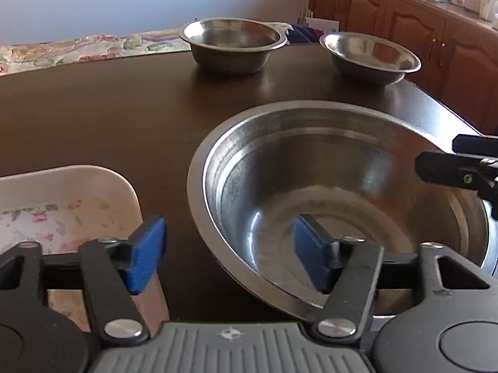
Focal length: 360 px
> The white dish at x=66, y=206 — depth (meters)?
0.21 m
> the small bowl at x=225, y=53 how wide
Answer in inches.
4 in
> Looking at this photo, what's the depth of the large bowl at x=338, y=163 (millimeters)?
213 mm
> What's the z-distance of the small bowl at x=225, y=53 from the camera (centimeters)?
39 cm
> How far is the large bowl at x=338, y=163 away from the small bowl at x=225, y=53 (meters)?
0.22 m
